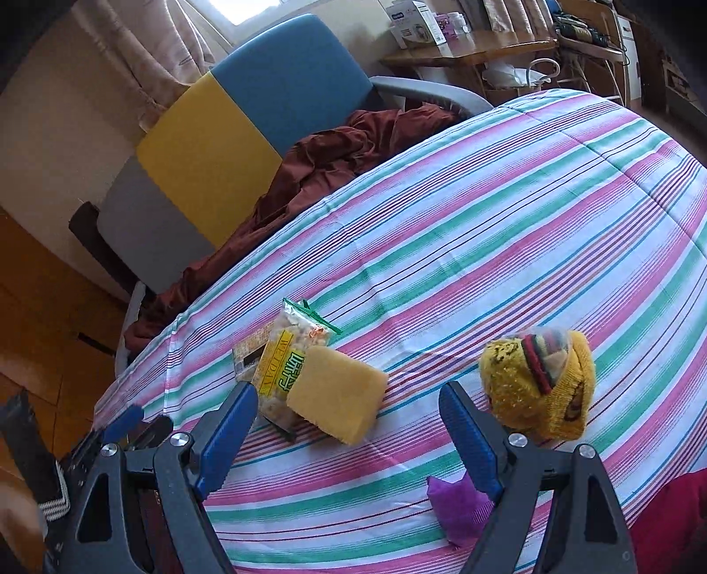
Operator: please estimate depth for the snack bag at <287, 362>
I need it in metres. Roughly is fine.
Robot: 0.21 m.
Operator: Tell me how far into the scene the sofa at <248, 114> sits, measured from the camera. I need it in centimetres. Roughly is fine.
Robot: 62 cm.
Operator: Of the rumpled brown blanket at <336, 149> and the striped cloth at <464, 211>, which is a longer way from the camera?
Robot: The rumpled brown blanket.
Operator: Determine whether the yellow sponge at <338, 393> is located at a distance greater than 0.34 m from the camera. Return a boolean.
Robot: False
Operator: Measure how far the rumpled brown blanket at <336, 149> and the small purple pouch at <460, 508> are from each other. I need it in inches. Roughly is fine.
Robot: 22 in.
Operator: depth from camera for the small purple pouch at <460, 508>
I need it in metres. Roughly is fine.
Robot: 0.11 m.
